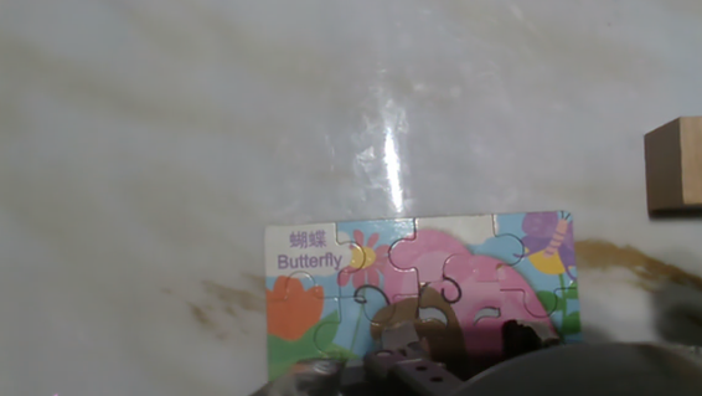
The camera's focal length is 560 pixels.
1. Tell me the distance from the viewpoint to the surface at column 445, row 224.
22.0 centimetres.
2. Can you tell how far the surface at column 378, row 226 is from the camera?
22.2 centimetres.
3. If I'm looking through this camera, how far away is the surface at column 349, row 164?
22.7 centimetres.
